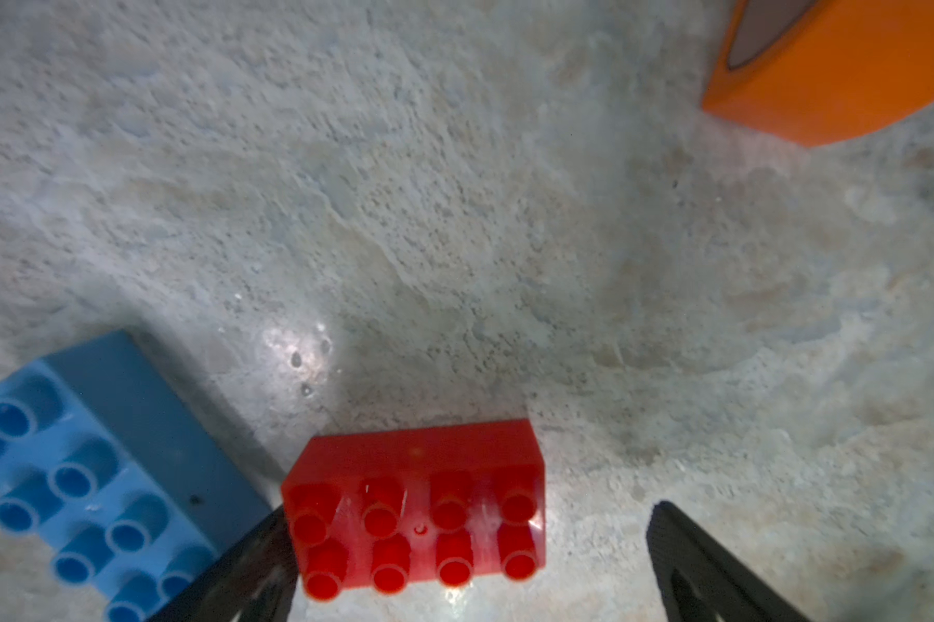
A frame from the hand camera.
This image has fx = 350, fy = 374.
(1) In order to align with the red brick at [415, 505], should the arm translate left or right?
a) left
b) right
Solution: a)
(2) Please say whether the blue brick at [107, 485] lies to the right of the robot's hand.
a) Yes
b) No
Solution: b)
